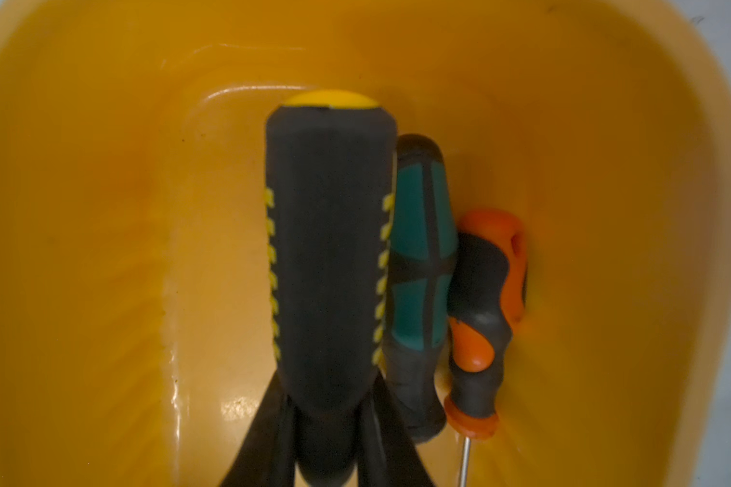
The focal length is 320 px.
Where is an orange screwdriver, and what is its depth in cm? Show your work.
Pixel: (489, 279)
Edges: (473, 439), (494, 209)
Size in pixels = sqrt((494 - 473)^2 + (439 - 209)^2) = 231 px
Physical size: about 7.9 cm
Distance = focal length * physical size / size in pixels = 320 * 7.9 / 231 = 10.9 cm
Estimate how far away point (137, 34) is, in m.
0.083
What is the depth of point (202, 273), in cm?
13.5
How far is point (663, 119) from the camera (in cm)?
6.6
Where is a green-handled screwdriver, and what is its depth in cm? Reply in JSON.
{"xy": [424, 237], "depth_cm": 9.7}
